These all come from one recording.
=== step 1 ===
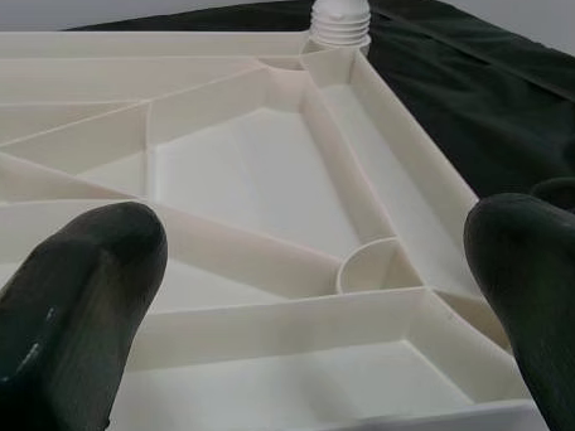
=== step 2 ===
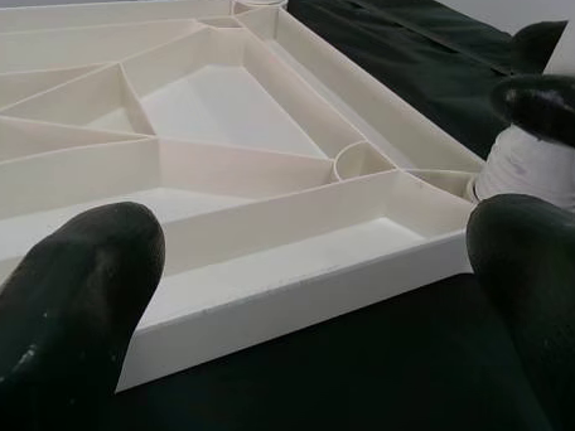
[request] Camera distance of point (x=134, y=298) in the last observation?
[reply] That's 8.5 centimeters.
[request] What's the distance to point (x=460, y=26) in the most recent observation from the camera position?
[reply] About 54.8 centimeters.
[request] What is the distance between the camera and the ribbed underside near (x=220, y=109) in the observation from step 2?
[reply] 36.2 centimeters.
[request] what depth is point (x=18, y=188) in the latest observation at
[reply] About 25.5 centimeters.
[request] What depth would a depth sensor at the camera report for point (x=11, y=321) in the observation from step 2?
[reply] About 6.1 centimeters.
